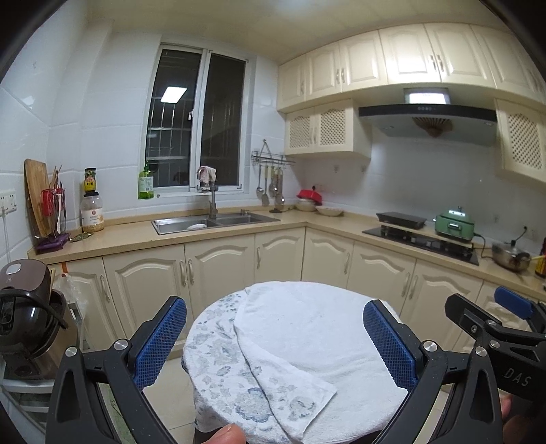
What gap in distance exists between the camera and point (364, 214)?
5.829ft

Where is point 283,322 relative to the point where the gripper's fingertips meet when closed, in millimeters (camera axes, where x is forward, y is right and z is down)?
(338, 22, 151)

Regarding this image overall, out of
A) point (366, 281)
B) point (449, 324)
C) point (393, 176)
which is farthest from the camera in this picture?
point (393, 176)

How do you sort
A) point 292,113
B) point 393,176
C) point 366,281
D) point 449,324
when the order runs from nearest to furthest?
point 449,324
point 366,281
point 393,176
point 292,113

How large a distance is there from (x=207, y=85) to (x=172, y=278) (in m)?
1.635

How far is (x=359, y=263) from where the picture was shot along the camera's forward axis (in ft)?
4.197

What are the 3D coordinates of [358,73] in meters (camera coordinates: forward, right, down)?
(1.153, 0.613, -1.211)

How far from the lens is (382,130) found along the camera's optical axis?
1.353 meters

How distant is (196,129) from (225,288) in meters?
1.298

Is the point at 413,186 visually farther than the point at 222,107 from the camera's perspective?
No

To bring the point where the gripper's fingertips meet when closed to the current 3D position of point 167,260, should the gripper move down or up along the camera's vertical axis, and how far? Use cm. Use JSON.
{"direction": "down", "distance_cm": 7.3}

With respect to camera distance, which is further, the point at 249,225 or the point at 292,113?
the point at 292,113

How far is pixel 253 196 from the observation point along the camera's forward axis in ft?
6.429

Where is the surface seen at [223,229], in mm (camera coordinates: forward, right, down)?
(1234, -295, -62)

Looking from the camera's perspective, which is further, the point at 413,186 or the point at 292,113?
the point at 292,113

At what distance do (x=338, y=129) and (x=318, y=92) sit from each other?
371 mm

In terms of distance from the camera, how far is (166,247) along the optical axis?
41.29 inches

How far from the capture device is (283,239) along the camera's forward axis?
1530 millimetres

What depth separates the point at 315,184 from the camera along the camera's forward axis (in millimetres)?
2159

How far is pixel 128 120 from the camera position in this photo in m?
1.146

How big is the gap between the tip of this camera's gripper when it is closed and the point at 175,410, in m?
1.097

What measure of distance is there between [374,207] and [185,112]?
178.3cm

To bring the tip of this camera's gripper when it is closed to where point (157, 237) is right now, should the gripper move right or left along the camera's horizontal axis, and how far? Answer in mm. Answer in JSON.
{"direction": "left", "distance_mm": 609}

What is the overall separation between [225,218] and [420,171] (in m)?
1.490

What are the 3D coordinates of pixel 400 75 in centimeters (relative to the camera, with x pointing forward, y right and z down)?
(91.3, 81.8, -106.4)

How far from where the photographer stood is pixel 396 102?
1.188 m

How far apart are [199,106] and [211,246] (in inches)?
49.00
